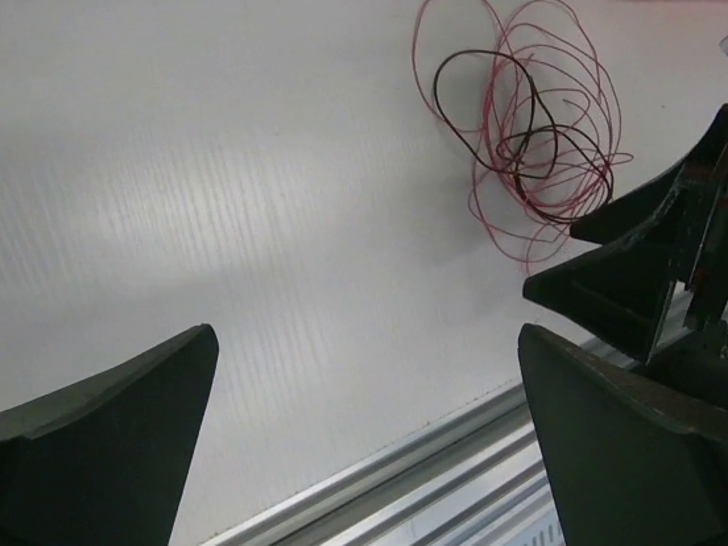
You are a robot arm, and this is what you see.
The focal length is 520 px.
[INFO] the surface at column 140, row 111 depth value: 25 centimetres
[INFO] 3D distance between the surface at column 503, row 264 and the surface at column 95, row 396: 33 centimetres
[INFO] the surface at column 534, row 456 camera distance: 42 centimetres
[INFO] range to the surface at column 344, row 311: 32 centimetres
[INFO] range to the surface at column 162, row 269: 26 centimetres
